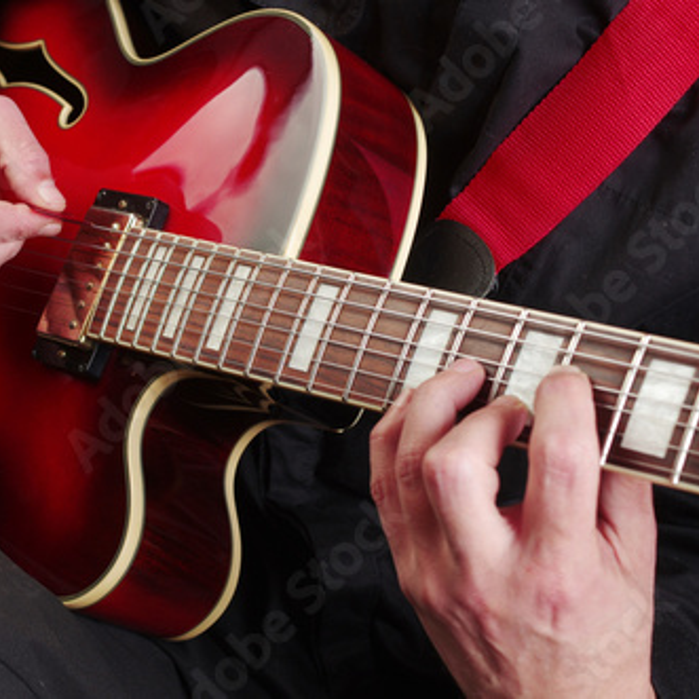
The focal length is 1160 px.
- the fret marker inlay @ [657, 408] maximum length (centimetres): 3.4
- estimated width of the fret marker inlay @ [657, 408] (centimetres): 1.6
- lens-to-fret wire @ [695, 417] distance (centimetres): 40.7
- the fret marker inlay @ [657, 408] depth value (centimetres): 41.4
